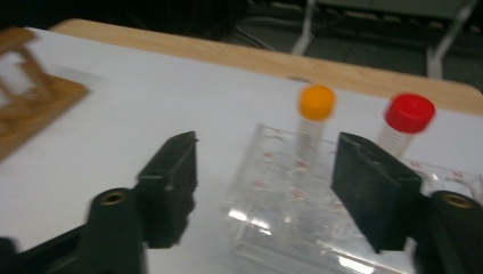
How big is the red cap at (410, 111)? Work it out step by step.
Actual span ≈ 2.1 cm
Opposite edges: (400, 132), (418, 96)
Span in pixels = √((418 − 400)² + (132 − 96)²) = 40 px
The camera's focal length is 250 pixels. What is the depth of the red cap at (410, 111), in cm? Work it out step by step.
Depth = focal length × actual span ÷ span in pixels = 250 × 2.1 ÷ 40 = 13.1 cm
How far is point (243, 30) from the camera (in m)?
1.78
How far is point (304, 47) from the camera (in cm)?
154.3
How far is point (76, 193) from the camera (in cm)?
24.3
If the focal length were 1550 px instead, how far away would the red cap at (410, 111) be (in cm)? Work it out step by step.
Depth = focal length × actual span ÷ span in pixels = 1550 × 2.1 ÷ 40 = 81.4 cm
